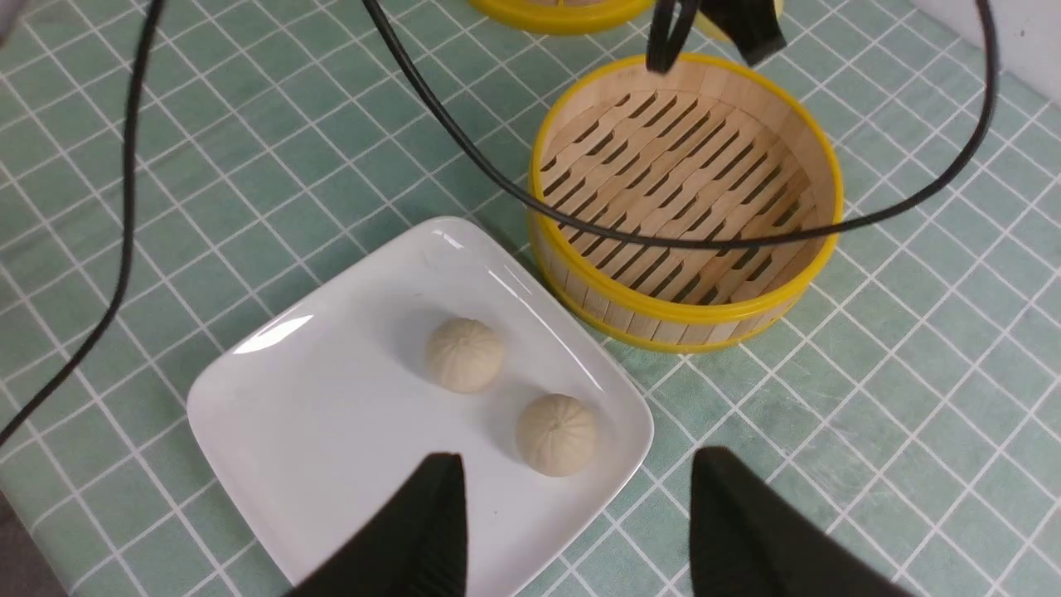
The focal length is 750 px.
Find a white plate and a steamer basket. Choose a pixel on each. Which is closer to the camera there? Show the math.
White plate: pixel (322, 415), depth ≈ 50.6 cm
Steamer basket: pixel (683, 154), depth ≈ 59.1 cm
Compare the depths: 50.6 < 59.1
Closer to the camera: white plate
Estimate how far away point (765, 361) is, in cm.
54.8
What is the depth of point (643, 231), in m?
0.56
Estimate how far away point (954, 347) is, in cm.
56.3
